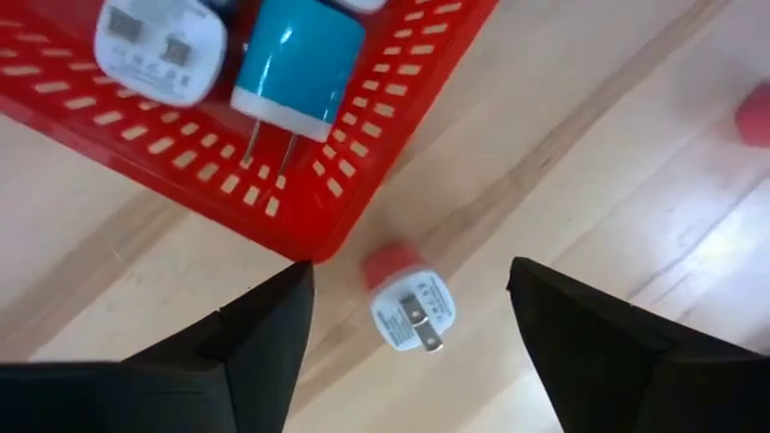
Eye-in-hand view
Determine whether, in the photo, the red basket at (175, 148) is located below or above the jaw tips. above
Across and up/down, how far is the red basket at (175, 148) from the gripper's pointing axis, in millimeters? 73 to the left / 33 up
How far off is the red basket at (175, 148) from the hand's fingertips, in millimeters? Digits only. 82
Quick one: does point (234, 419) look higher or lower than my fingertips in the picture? lower
